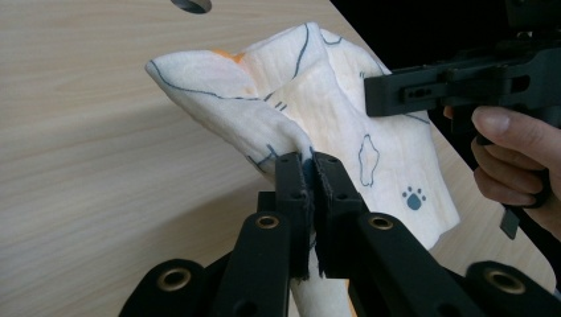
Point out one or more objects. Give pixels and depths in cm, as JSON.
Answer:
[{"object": "cloth", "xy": [291, 99], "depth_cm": 11.4}]

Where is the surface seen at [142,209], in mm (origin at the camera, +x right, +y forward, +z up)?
(-97, 200, -35)

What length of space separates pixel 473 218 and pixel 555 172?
210 millimetres

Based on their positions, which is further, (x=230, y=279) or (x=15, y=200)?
(x=15, y=200)

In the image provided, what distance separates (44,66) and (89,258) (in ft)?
0.510

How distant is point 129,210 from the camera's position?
0.196 m

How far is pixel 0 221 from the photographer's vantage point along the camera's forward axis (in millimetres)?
166

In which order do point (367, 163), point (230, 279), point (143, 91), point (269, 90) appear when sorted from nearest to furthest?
point (230, 279), point (269, 90), point (367, 163), point (143, 91)

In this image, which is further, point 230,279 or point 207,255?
point 207,255

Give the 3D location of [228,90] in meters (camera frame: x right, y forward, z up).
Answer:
(-0.017, 0.094, 0.022)

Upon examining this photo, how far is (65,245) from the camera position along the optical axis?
0.566 feet

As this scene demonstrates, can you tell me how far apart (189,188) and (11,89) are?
0.468ft

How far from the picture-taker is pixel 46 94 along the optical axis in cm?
21.1

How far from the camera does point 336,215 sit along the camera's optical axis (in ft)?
0.244

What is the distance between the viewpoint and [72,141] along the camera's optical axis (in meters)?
0.202

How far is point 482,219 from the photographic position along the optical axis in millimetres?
358

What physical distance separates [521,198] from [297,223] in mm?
205

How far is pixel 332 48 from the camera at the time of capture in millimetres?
162
